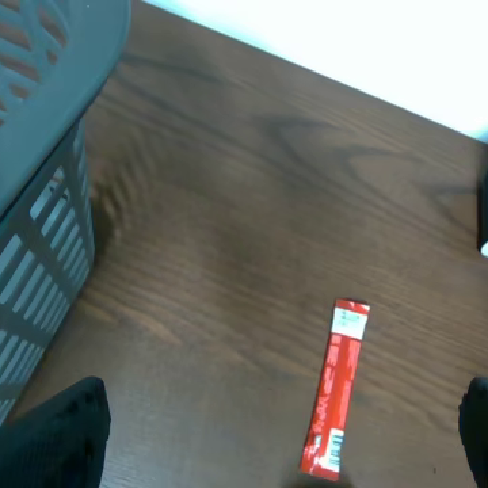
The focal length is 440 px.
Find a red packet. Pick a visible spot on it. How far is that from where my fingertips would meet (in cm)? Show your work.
Where the fingertips would meet: at (279, 400), depth ≈ 9.5 cm
Red packet: at (321, 456), depth ≈ 37.9 cm
Forward = object depth - fingertip depth = 37.9 - 9.5 = 28.4 cm
Right of the fingertips ≈ 3.4 cm
Down from the fingertips ≈ 14.9 cm
Straight-line distance = sqrt(forward^2 + right^2 + down^2) = sqrt(28.4^2 + 3.4^2 + 14.9^2) = 32.3 cm
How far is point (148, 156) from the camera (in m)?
0.444
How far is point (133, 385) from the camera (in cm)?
36.8
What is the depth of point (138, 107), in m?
0.461
